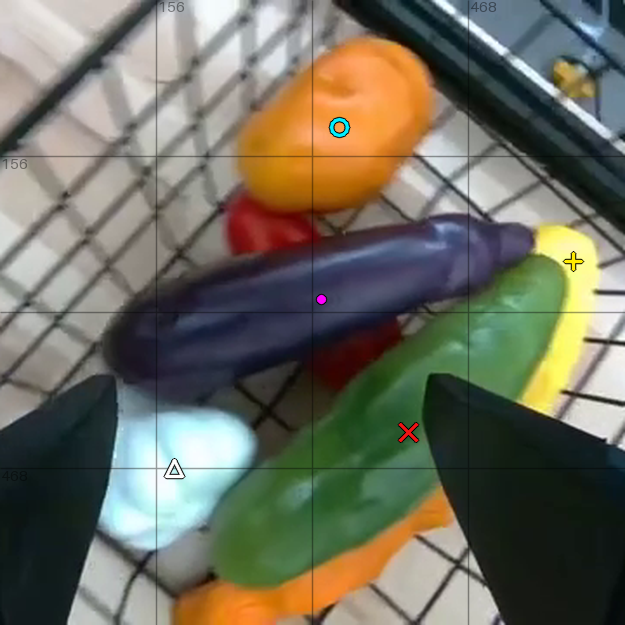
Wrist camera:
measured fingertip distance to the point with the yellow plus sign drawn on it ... 18cm
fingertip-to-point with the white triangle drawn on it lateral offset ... Left by 3cm
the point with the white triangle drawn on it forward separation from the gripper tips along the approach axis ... 7cm
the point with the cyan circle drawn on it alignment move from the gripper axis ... Right by 3cm, up by 4cm
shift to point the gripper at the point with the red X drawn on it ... Right by 5cm, down by 5cm
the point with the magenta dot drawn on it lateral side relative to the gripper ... Right
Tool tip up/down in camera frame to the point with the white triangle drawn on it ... Down
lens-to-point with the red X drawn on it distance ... 19cm
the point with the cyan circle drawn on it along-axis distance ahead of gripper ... 12cm
